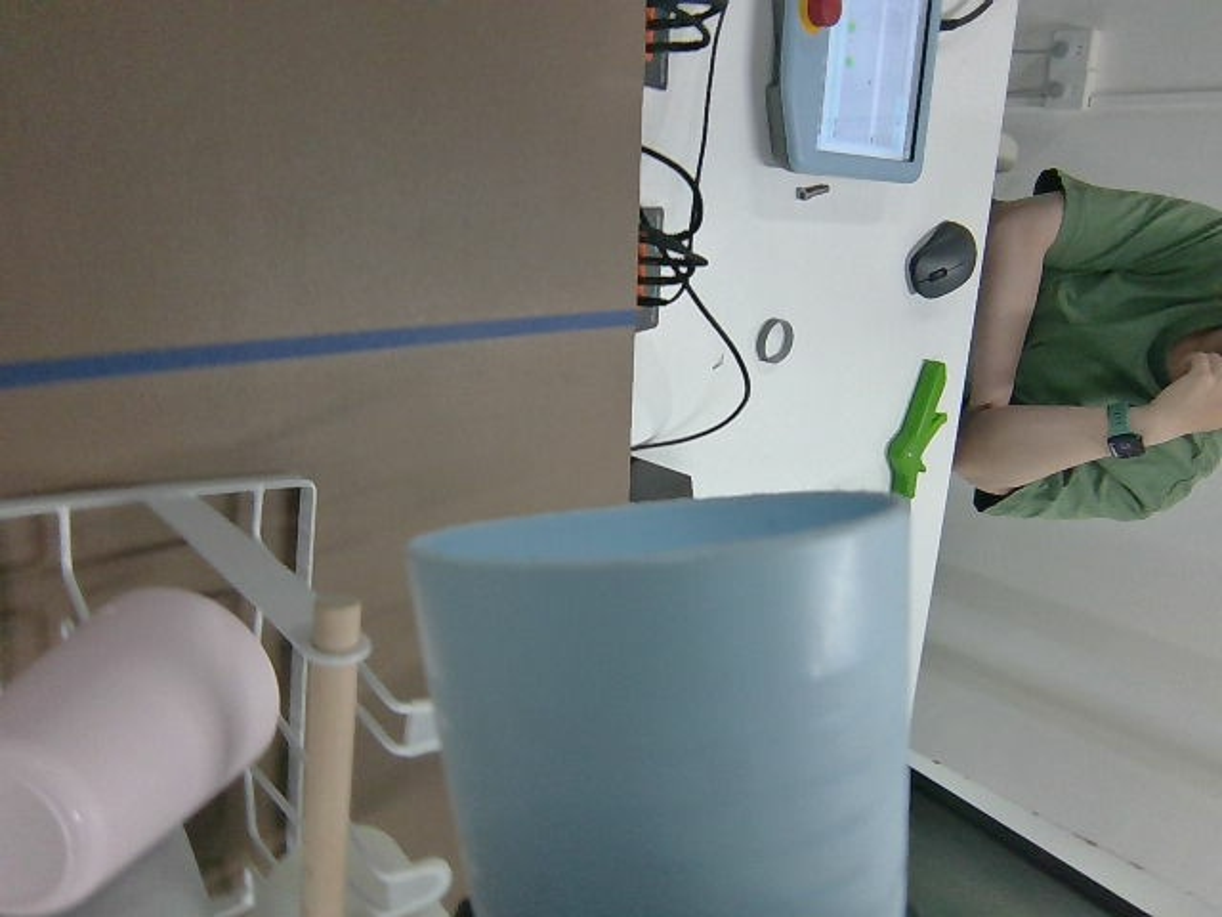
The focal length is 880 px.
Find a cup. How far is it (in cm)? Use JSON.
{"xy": [657, 709], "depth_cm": 8.6}
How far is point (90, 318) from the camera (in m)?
0.35
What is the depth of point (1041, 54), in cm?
208.6
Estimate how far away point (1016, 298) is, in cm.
119.2
